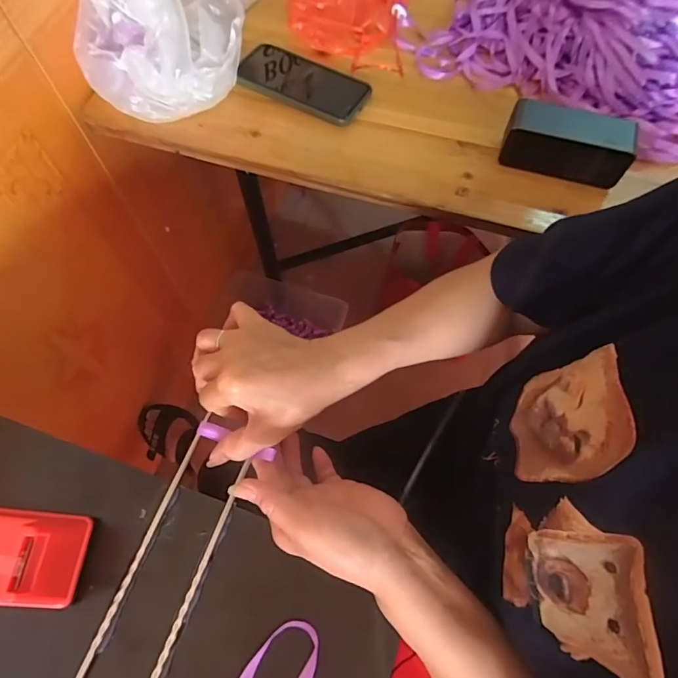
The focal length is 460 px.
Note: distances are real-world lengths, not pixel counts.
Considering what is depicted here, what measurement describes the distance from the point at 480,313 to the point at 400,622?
245 mm

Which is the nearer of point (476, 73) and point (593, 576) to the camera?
point (593, 576)

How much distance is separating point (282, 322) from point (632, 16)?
0.93 meters

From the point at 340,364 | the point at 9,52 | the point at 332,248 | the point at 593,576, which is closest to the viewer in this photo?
the point at 593,576

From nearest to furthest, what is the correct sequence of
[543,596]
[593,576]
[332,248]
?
[593,576] → [543,596] → [332,248]

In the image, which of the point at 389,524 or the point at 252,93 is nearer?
the point at 389,524

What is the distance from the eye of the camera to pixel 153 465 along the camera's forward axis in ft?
3.07

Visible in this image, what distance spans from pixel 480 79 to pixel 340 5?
21.7cm

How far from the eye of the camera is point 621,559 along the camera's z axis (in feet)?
0.81

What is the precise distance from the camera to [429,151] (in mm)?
549

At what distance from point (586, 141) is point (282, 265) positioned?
80.0 centimetres

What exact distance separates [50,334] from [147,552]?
1.390ft

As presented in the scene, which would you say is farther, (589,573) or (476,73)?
(476,73)

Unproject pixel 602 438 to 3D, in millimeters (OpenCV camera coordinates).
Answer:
(158, 60, 277)

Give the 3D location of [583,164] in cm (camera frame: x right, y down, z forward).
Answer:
(26.5, -19.0, 50.3)

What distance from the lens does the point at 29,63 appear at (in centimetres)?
50.2

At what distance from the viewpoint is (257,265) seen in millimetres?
1191

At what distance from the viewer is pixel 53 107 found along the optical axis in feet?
1.78

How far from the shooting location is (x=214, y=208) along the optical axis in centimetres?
107.0

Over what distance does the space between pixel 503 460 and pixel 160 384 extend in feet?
2.59

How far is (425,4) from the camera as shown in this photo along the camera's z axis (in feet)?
2.15

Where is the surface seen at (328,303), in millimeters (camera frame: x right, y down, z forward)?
(-27, -89, 1159)

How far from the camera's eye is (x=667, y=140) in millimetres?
529
